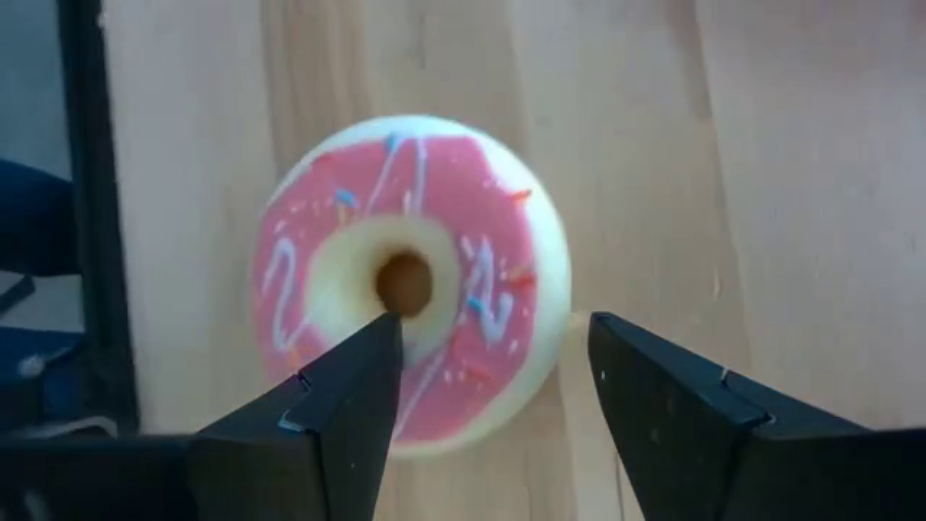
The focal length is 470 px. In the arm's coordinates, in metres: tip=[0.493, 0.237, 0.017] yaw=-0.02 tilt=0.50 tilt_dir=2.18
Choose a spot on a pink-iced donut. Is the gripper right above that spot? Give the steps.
Pink-iced donut: at (478, 232)
Spot straight below the gripper: (506, 341)
Gap right in the image ≈ -0.003 m
Gap up in the image ≈ 0.024 m
Image right, in the arm's axes = (cos(yaw), sin(yaw)) = (cos(-0.02), sin(-0.02)) = (1.000, -0.020)
Image up, in the arm's axes = (-sin(yaw), cos(yaw)) = (0.020, 1.000)
Move = gap right * image right + gap up * image up = -0.003 * (1.000, -0.020) + 0.024 * (0.020, 1.000) = (-0.003, 0.024) m
Target = tip + move = (0.493, 0.237) + (-0.003, 0.024) = (0.490, 0.261) m
Distance to move = sqrt((-0.003)^2 + 0.024^2) = 0.024 m
Lined up (within 0.02 m)? 0.024 >= 0.02, so no
